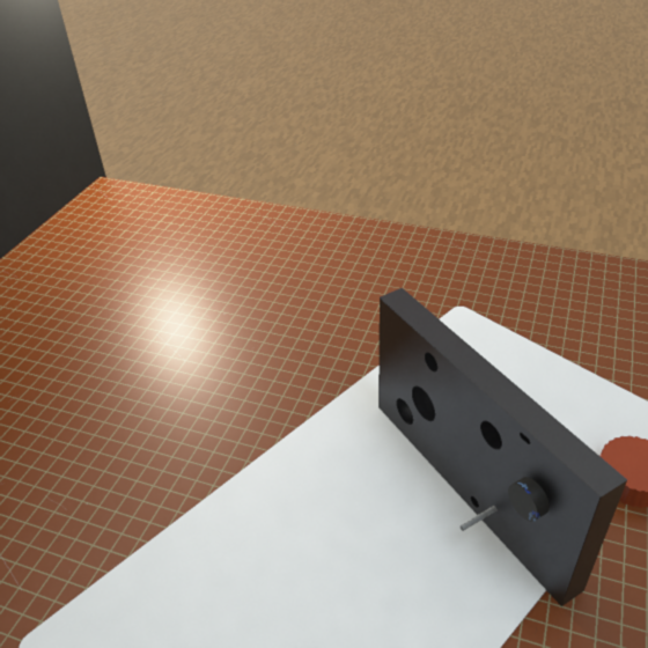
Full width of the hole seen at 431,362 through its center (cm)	1.5 cm
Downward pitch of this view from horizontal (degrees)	40 degrees
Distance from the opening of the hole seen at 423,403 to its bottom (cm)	0.8 cm
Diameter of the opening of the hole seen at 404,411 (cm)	2.3 cm
